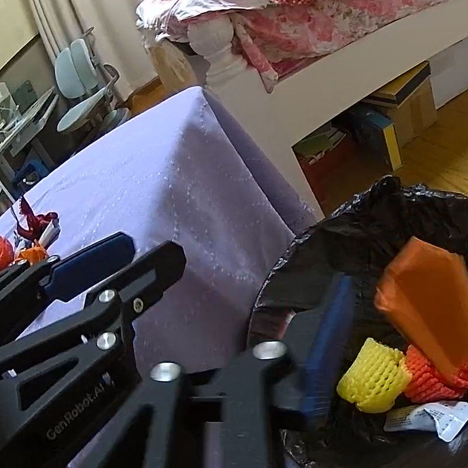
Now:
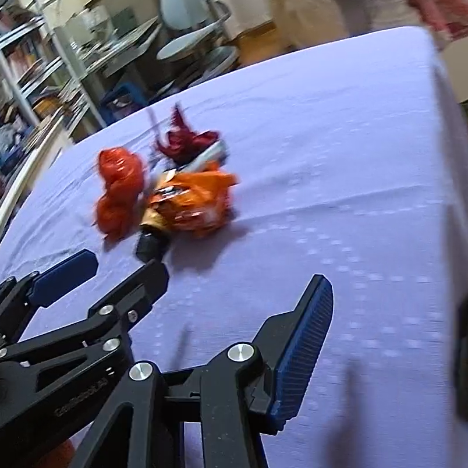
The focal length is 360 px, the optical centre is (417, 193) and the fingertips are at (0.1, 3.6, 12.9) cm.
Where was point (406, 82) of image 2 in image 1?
[160, 146]
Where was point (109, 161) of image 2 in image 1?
out of view
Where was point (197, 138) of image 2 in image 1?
[42, 220]
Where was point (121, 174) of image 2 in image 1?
out of view
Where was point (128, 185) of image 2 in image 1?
[2, 265]
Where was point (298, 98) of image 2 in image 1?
[103, 174]
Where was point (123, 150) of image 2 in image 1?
out of view
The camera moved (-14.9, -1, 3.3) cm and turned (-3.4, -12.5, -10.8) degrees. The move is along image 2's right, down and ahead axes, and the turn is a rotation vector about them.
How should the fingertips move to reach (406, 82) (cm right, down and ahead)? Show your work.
Same point in image 1: (160, 146)
Lens distortion: too large to triangulate
Estimated depth ≈ 27.0 cm
Right of the camera ≈ -0.9 cm
Down from the camera ≈ -8.7 cm
From the fingertips = (right, down, depth) - fingertips = (-0.9, -8.7, 27.0) - (0.1, 3.6, 12.9) = (-1.0, -12.3, 14.1) cm
Is that point where the fingertips would close? no
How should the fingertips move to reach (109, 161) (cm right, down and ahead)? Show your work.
Same point in image 1: out of view, so can't triangulate
Estimated depth ≈ 20.5 cm
Right of the camera ≈ -24.3 cm
Down from the camera ≈ -2.6 cm
From the fingertips = (right, down, depth) - fingertips = (-24.3, -2.6, 20.5) - (0.1, 3.6, 12.9) = (-24.4, -6.2, 7.6) cm
Is that point where the fingertips would close? no
